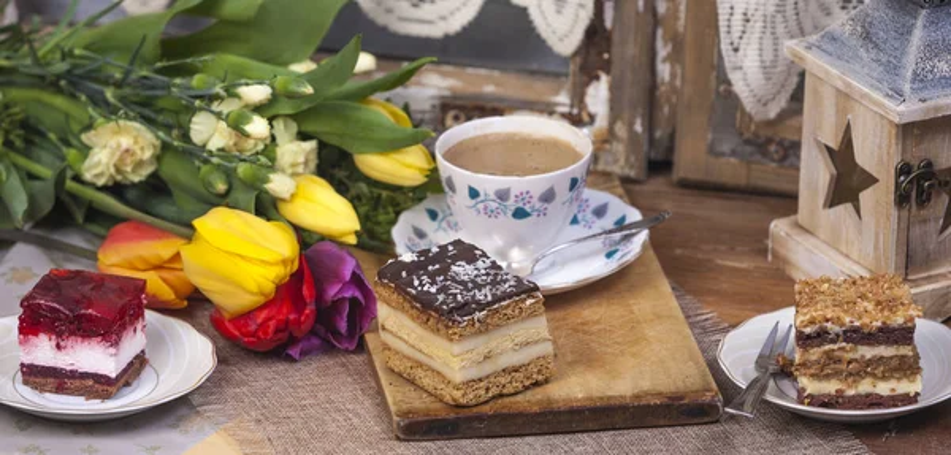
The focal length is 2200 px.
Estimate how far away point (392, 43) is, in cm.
147.1
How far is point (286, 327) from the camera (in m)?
1.25
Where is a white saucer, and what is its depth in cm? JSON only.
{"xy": [552, 268], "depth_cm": 131.6}
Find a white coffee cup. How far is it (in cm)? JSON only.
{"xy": [514, 197], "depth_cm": 127.9}
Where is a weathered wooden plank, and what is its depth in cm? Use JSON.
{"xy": [582, 365], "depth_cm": 122.1}
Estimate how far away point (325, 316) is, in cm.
126.6
